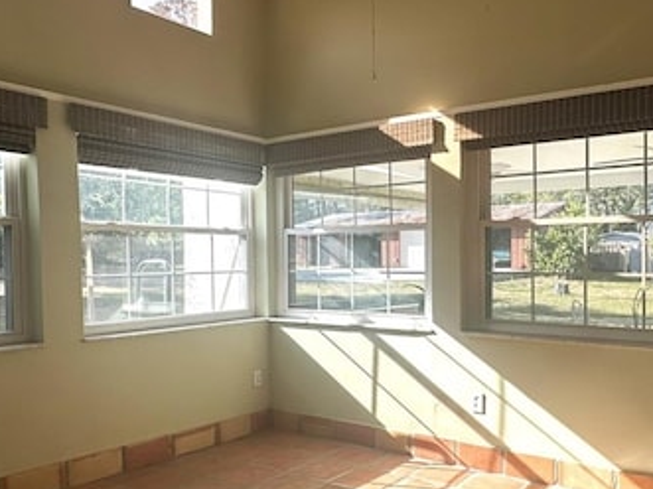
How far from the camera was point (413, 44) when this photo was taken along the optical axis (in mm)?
3657

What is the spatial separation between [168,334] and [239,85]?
1.79 metres

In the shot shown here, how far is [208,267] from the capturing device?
4.32 metres

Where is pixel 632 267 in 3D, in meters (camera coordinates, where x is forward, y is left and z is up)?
(2.92, -1.64, -0.12)

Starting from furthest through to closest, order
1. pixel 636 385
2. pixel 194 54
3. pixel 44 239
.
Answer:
pixel 194 54
pixel 44 239
pixel 636 385

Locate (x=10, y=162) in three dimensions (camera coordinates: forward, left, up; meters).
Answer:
(3.42, 1.60, 0.43)

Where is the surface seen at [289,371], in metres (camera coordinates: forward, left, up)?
(4.39, 0.24, -0.93)

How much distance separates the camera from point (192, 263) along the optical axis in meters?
4.23

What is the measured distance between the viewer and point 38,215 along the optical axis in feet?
11.2

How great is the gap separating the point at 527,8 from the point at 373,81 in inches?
43.4

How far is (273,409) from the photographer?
4491 mm

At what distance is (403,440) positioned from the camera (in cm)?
377

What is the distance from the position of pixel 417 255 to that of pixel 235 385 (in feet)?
5.24

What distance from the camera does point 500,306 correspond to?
137 inches

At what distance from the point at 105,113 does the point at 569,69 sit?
8.51ft

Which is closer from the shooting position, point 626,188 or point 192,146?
point 626,188

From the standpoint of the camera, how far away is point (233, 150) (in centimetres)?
428

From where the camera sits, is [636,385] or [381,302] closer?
[636,385]

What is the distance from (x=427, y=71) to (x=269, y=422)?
275 centimetres

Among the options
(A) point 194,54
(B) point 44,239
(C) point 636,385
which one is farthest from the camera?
(A) point 194,54

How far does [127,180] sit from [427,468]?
2528mm

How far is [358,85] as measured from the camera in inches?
156

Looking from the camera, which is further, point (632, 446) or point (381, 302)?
point (381, 302)
